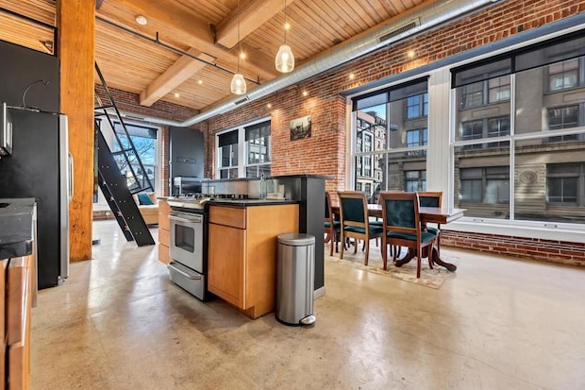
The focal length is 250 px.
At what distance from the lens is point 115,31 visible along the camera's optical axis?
4.46m

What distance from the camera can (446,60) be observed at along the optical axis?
420 centimetres

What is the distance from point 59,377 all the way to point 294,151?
5617 millimetres

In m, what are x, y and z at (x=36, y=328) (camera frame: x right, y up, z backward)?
(-1.81, -0.94, -1.79)

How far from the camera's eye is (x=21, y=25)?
166 inches

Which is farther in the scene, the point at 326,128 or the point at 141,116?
the point at 141,116

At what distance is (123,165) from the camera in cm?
777

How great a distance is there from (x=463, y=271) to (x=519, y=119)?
268 cm

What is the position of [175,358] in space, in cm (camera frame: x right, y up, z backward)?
(-70, -97, -150)

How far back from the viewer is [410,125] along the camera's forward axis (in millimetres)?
5009

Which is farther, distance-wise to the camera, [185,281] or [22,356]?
[185,281]

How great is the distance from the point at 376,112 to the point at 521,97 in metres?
2.39

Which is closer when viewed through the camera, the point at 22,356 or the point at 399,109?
the point at 22,356

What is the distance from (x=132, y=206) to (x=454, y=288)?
15.8 feet

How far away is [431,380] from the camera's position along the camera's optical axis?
1360 mm

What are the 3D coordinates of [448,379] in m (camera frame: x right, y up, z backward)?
(0.84, -0.99, -1.37)

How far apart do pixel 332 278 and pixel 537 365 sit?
1.75 m

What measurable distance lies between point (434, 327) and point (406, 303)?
1.30 ft

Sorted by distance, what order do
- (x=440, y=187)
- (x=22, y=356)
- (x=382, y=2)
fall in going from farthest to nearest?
(x=440, y=187), (x=382, y=2), (x=22, y=356)

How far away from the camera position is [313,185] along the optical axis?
7.49 feet

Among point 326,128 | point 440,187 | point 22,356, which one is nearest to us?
point 22,356

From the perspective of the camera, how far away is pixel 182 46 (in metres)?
4.97

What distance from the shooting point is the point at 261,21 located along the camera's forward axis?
3657mm
